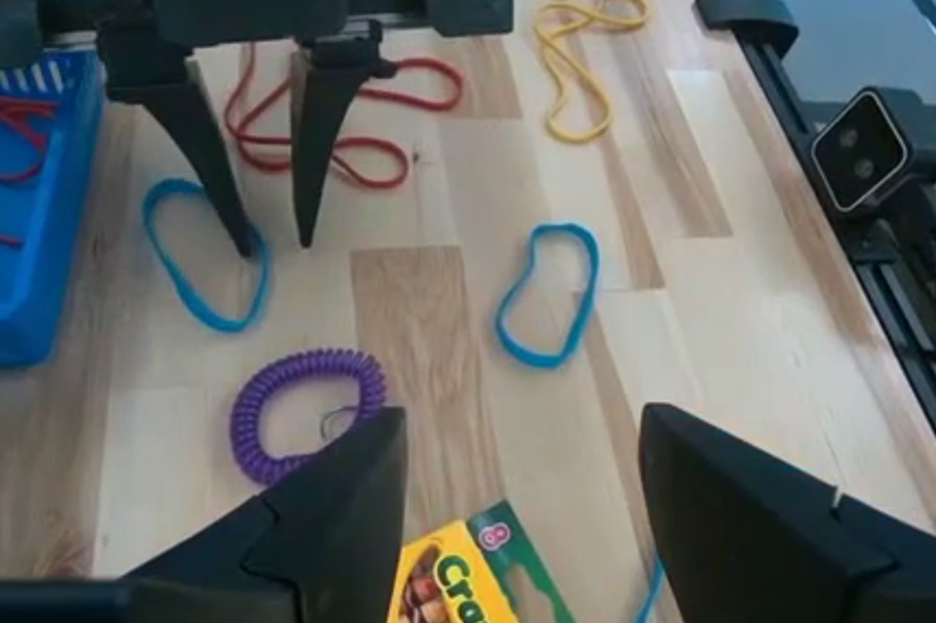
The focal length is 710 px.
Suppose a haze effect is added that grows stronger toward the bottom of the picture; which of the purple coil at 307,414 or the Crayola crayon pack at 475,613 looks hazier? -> the Crayola crayon pack
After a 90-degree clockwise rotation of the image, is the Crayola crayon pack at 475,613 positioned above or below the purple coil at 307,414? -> below
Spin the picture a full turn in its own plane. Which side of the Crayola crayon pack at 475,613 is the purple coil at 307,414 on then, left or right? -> left
